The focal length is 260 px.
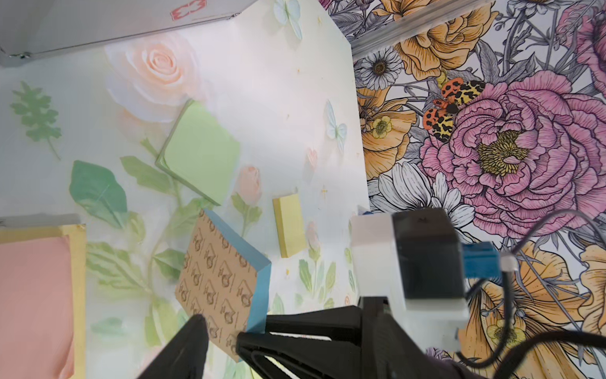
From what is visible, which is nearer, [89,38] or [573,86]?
[89,38]

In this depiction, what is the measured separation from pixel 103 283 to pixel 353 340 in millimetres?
178

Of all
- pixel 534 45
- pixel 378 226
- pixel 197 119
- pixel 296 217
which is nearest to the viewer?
pixel 378 226

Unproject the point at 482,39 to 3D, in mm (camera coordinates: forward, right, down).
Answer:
(653, 443, -349)

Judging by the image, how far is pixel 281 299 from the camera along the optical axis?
13.83 inches

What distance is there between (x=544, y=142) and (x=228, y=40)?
0.68 m

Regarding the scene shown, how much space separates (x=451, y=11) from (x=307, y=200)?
63.7cm

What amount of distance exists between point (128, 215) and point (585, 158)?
2.596 feet

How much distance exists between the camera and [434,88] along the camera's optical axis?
2.333ft

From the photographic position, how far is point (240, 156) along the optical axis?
32.0 cm

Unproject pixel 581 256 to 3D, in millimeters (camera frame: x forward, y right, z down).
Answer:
(552, 559, 125)

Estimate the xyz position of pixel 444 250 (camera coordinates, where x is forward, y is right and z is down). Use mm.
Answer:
(109, 57, 23)

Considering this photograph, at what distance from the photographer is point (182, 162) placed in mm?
248

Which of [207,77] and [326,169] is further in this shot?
[326,169]

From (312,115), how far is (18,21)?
16.25 inches

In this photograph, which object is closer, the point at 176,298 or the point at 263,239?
the point at 176,298

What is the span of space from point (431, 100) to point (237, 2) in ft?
1.98

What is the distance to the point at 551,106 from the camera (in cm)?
57.8

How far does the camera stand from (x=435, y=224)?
0.385 feet

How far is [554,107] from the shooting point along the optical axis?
0.58 meters

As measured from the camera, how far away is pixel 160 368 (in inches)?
2.73

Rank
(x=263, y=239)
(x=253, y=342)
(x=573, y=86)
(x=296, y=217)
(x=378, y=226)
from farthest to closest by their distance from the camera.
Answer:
1. (x=573, y=86)
2. (x=296, y=217)
3. (x=263, y=239)
4. (x=253, y=342)
5. (x=378, y=226)

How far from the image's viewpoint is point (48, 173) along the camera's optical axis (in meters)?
0.17
